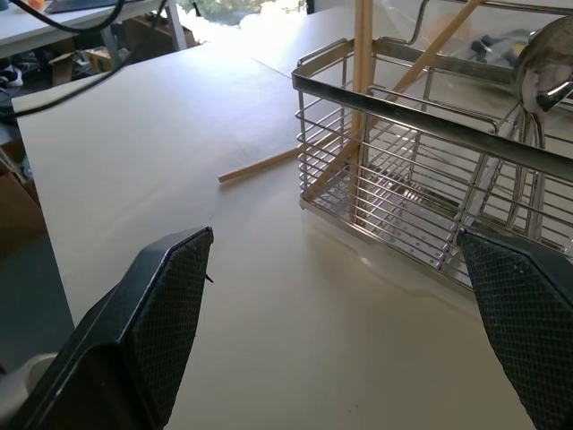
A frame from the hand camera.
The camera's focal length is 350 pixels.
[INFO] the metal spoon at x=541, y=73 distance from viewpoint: 7 in
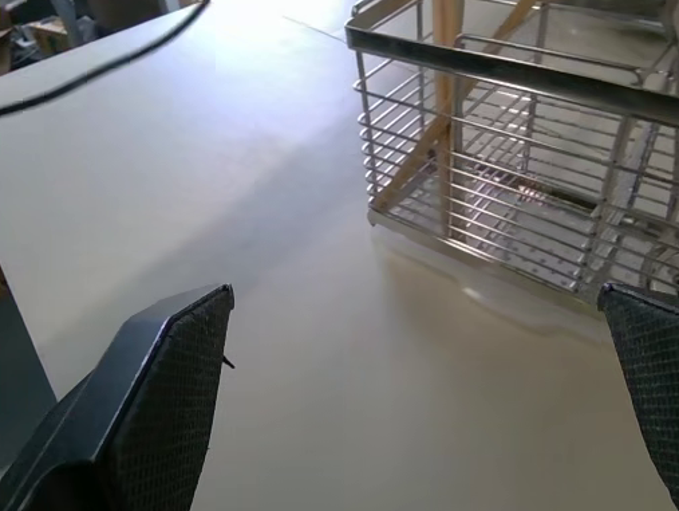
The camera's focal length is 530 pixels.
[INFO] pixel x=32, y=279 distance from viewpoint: 15 in
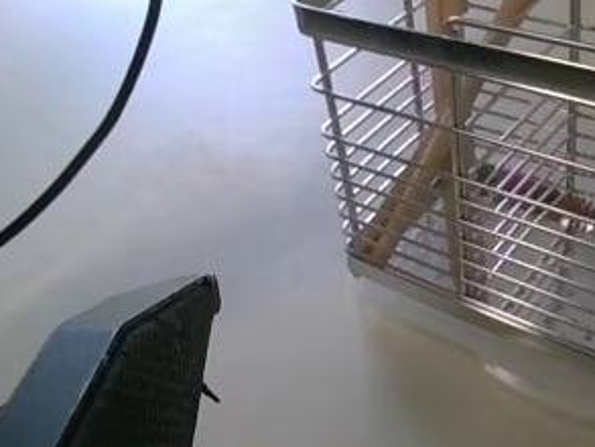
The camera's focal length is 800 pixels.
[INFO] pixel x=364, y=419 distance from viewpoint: 12 in
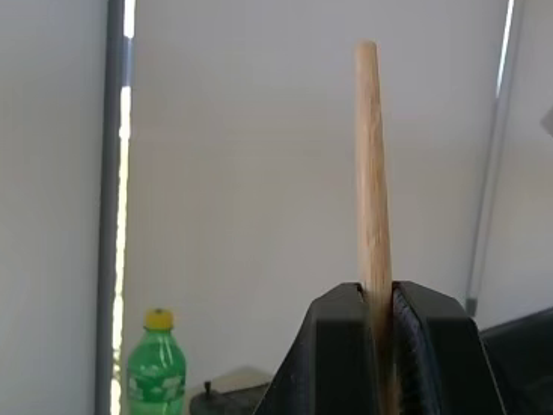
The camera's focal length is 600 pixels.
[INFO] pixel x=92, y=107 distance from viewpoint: 36 in
